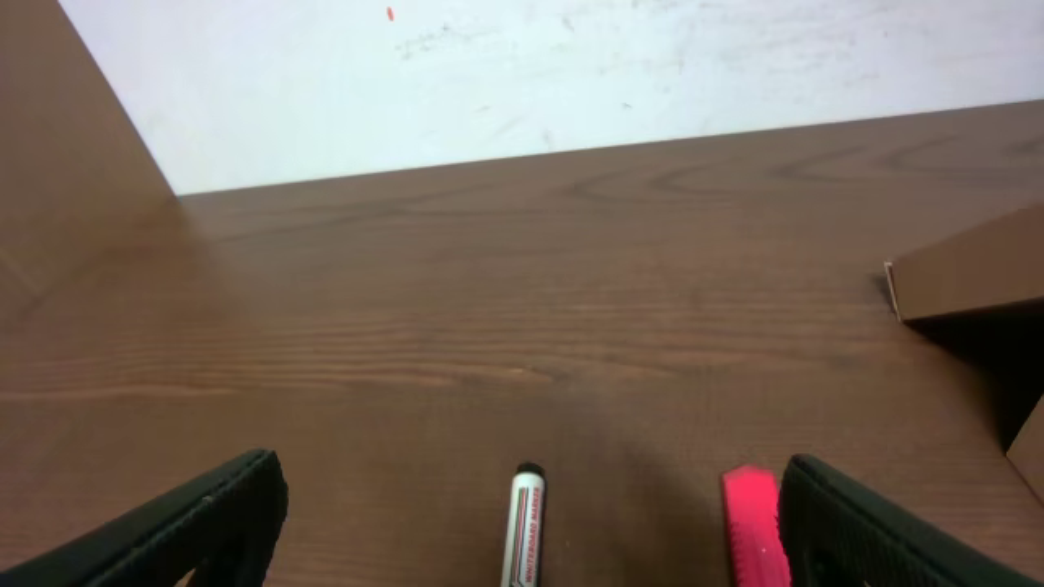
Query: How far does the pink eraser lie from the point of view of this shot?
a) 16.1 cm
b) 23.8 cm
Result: b
